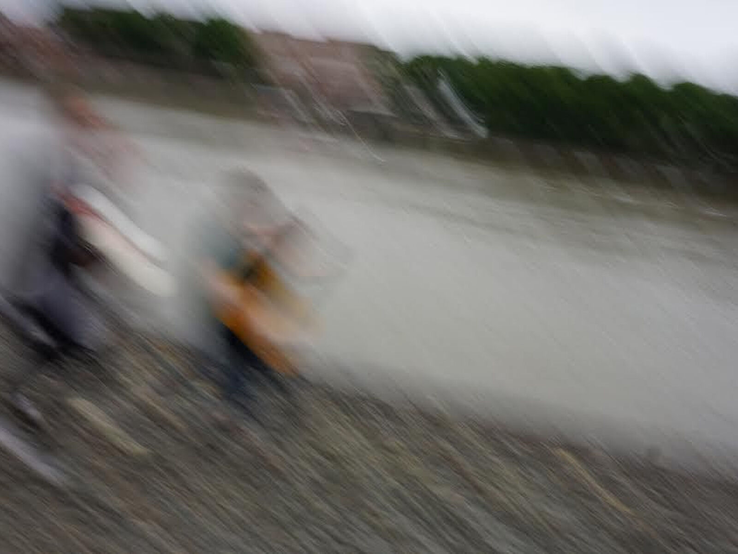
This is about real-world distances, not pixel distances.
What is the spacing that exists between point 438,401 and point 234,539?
1.98 metres

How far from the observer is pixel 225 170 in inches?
405

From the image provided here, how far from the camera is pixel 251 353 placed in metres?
4.84

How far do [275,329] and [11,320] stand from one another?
4.19ft

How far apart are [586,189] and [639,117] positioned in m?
1.50

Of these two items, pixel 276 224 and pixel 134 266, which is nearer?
pixel 134 266

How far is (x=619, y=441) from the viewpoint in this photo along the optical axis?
5695mm

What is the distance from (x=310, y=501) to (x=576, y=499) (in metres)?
1.47

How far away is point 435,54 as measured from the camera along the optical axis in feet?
45.7

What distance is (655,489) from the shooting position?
514cm

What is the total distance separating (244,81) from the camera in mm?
14367

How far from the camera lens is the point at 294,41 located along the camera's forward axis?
15.1 m

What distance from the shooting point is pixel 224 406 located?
4961 millimetres

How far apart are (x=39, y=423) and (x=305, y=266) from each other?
1.59m

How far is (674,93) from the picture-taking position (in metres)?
12.5

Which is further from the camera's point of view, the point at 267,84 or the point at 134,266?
the point at 267,84

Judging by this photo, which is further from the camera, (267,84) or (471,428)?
(267,84)

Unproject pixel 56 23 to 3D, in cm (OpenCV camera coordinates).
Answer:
(-509, -413, 1509)

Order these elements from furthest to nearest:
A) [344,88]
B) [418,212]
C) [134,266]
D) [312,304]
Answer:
1. [344,88]
2. [418,212]
3. [312,304]
4. [134,266]

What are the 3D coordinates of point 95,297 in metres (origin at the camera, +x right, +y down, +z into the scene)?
(-1.35, 0.10, 4.59)

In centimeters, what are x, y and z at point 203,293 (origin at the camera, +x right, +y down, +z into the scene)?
(-85, 9, 478)

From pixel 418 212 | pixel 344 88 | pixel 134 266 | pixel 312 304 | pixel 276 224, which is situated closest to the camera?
pixel 134 266

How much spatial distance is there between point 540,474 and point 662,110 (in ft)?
28.6
